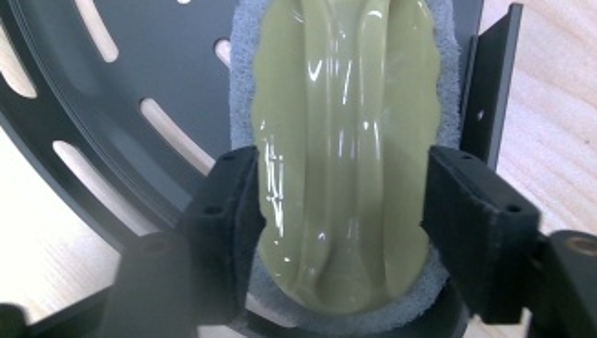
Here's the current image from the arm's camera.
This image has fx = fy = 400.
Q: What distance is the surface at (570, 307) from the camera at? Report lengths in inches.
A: 2.2 in.
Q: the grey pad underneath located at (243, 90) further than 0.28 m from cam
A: Nope.
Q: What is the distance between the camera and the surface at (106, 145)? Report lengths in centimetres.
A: 17.1 cm.
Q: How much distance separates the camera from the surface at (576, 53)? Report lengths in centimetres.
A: 15.1 cm.
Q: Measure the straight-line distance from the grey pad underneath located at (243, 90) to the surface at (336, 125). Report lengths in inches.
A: 2.1 in.
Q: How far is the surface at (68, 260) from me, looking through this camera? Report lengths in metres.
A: 0.177 m.
